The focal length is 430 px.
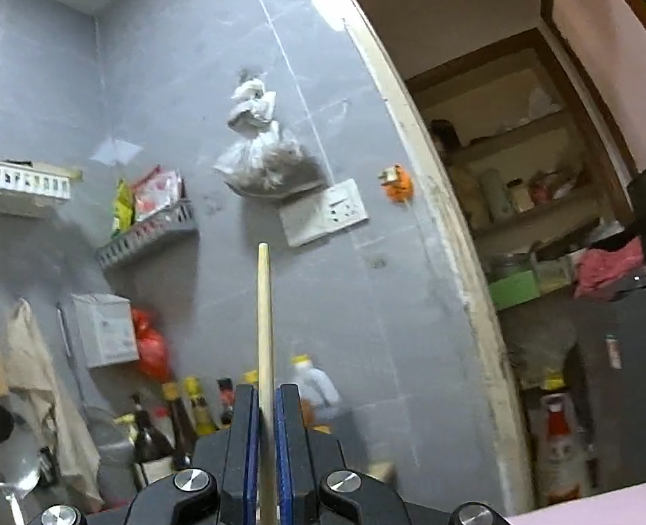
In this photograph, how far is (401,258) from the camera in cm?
79.3

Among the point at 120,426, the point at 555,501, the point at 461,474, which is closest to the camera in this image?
the point at 461,474

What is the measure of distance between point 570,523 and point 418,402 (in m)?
0.441

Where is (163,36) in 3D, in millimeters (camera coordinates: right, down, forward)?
(-444, -679, 1070)

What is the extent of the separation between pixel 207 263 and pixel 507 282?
4.476 feet

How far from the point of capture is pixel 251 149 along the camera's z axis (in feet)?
2.711

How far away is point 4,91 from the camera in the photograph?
804 mm

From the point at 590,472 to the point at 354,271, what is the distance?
142.4 centimetres

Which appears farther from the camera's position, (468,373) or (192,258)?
(192,258)

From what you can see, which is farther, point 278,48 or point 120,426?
point 278,48

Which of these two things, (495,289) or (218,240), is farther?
(495,289)

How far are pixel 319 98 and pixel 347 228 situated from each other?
11.48 inches

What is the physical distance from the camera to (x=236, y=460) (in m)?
0.085

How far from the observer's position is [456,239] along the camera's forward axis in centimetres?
76.3

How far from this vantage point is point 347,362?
0.817m

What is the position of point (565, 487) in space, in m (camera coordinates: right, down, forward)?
(1.020, 0.866, 1.343)

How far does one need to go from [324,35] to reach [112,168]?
695 mm

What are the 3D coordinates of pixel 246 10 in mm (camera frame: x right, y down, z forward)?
(-174, -657, 958)

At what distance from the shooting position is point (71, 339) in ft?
2.628

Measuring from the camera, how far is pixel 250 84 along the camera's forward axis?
0.863 m

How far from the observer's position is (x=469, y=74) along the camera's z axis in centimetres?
197.8

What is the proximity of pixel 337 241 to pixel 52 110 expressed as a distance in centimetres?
85.6

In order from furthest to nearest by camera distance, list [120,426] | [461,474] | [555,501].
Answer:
[555,501] > [120,426] > [461,474]
